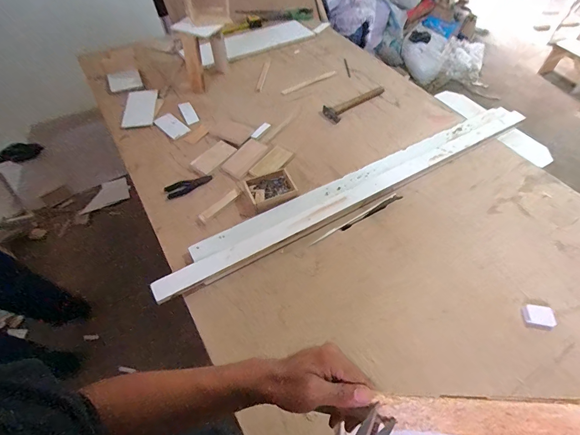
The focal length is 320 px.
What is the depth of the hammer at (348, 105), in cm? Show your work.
Edges: (321, 112), (384, 90)
Real size parallel to the image plane ≈ 26.8 cm
Apparent size = √((384 − 321)² + (112 − 90)²) = 67 px
Depth = focal length × real size ÷ apparent size = 320 × 26.8 ÷ 67 = 128.0 cm
